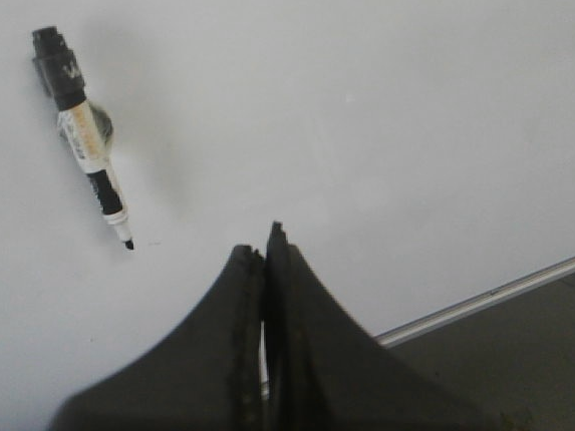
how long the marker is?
14.0 cm
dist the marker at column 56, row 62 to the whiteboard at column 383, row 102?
21.4 cm
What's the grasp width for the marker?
1.8 cm
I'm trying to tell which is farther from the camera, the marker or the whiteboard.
the whiteboard
